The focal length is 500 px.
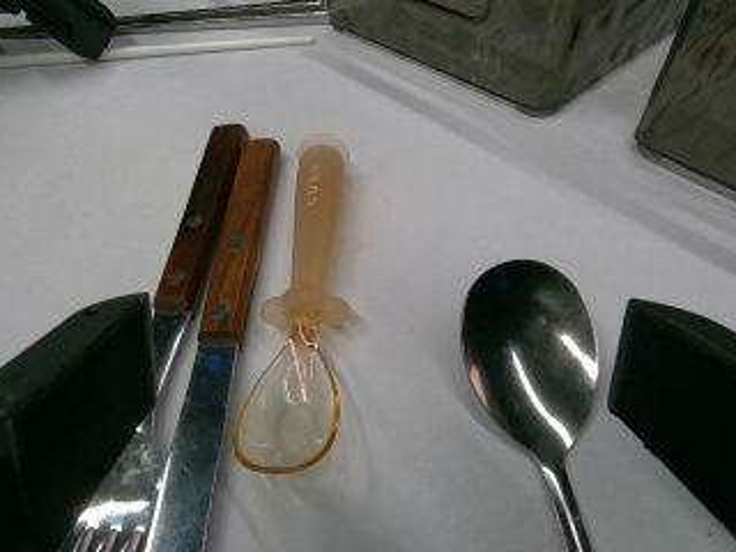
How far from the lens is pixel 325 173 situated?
0.598 feet

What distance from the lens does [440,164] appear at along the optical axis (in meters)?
0.20

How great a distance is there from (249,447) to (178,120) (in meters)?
0.18

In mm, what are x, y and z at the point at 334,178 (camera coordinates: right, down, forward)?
(-12, -36, 182)

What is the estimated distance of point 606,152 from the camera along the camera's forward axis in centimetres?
19.6

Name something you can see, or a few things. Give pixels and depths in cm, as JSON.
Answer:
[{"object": "translucent orange spoon", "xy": [297, 380], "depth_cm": 14.2}, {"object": "metal spoon", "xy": [530, 346], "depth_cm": 13.1}]

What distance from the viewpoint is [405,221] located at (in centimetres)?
18.1

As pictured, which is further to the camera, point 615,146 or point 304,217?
point 615,146

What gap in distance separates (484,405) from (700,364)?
0.06 metres

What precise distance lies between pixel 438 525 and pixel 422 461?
0.01 m

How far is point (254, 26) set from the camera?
11.82 inches

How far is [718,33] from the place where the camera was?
15.6 centimetres

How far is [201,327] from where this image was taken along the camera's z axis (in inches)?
5.79

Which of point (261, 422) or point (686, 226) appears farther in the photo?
point (686, 226)

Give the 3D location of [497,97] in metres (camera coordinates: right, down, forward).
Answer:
(0.057, -0.079, 0.227)

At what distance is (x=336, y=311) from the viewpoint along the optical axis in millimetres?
150

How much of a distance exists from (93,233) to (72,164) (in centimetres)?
5.5

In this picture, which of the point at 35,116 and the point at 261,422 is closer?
the point at 261,422
